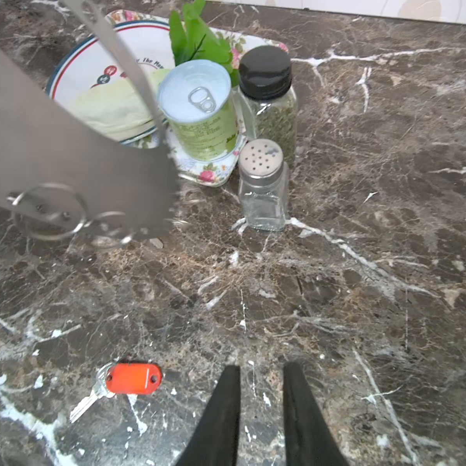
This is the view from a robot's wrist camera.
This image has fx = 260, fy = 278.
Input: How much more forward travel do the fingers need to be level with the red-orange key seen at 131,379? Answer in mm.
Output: About 87 mm along the axis.
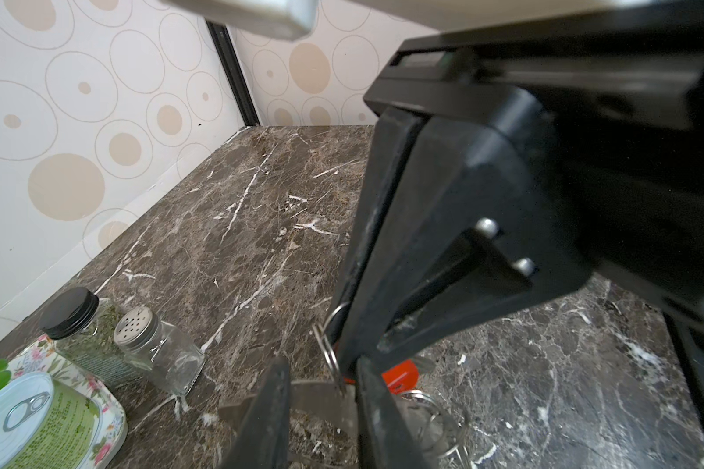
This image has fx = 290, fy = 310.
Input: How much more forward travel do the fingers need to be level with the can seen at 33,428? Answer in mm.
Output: About 76 mm along the axis.
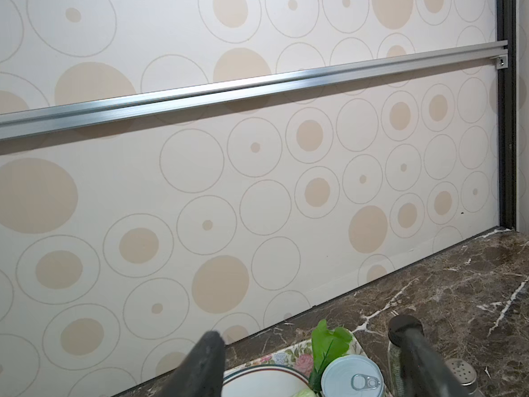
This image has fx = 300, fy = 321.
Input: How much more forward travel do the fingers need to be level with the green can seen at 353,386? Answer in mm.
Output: About 152 mm along the axis.
